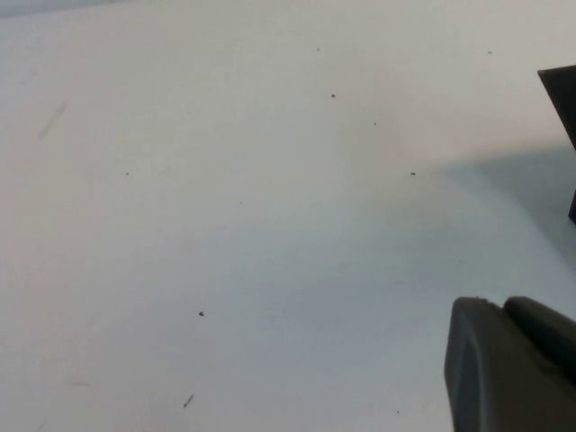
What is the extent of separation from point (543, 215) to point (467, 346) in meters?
0.233

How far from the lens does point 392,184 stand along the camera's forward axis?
0.330 metres

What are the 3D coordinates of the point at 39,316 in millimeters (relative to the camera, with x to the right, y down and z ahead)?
(-133, 50, 297)

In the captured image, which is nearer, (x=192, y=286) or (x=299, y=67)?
(x=192, y=286)

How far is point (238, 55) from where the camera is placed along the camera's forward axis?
0.463m

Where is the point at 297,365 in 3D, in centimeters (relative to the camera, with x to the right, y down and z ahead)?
(0.6, 6.6, 25.2)

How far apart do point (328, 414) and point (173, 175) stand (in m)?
0.198

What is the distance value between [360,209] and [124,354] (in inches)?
5.96

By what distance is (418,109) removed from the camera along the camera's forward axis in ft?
1.245

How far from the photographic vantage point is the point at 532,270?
0.880ft

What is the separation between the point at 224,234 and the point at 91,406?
116 mm

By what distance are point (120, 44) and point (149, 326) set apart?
31.7cm

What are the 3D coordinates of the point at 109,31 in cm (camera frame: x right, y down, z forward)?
(-16.7, -18.4, 52.3)

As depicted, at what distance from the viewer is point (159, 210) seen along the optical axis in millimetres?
342

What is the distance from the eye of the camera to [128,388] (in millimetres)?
258

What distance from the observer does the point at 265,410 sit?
238 mm

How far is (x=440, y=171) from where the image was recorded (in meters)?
0.332

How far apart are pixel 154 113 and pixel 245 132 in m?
0.078

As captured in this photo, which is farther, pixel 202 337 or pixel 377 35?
pixel 377 35

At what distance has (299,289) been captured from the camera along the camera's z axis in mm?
284

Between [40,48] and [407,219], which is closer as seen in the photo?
[407,219]
